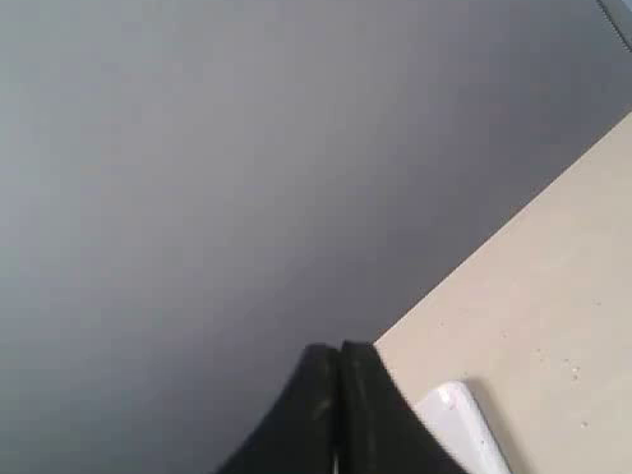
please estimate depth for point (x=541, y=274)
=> 55.8 cm.
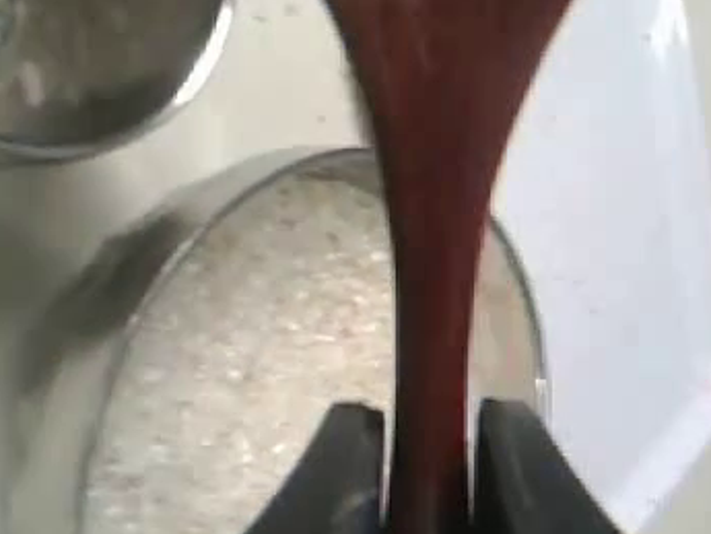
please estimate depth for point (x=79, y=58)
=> 19.2 cm.
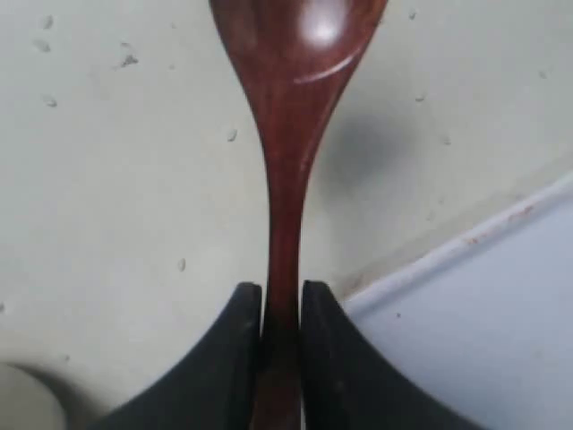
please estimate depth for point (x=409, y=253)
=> 18.6 cm.
